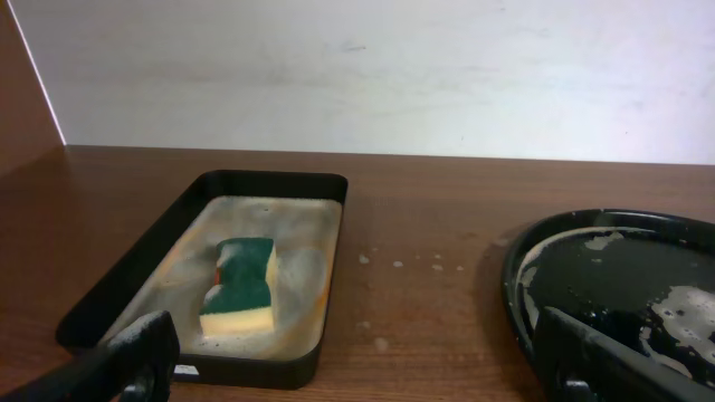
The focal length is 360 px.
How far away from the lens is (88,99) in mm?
596

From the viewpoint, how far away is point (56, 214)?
44.2 centimetres

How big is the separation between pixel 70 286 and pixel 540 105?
64.6cm

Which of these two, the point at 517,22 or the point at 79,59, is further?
the point at 79,59

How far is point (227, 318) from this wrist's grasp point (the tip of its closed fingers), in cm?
21.2

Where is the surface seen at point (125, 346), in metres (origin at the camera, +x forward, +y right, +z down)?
(0.075, -0.049, 0.030)

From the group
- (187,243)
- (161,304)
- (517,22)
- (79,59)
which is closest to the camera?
(161,304)

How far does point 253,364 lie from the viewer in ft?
0.78

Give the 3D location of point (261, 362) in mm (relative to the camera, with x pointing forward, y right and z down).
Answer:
(237, -63, 106)

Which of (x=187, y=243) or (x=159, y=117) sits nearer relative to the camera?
(x=187, y=243)

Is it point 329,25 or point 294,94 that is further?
point 294,94

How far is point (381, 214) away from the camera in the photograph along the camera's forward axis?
454 millimetres

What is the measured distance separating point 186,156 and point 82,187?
14.8 cm

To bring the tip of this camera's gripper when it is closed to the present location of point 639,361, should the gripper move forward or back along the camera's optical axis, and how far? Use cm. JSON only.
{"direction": "back", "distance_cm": 2.9}

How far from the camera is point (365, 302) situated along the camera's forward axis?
0.33m

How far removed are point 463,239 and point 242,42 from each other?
425 millimetres

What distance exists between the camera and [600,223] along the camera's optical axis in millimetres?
426

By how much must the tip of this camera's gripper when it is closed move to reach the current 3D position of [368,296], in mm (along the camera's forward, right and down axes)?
(238, 10, 53)

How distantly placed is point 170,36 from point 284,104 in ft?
0.63

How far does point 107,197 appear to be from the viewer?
482mm

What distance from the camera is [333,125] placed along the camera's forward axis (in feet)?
1.97

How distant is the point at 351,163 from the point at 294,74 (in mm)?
164

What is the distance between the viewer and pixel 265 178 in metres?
0.46

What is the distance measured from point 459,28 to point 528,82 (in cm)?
13.7

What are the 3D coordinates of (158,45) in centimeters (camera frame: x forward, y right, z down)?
(54.7, -30.5, -23.8)

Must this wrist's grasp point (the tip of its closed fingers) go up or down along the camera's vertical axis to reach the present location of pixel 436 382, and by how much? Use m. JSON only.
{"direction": "down", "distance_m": 0.097}

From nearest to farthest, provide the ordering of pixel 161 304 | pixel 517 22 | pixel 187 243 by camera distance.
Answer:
1. pixel 161 304
2. pixel 187 243
3. pixel 517 22
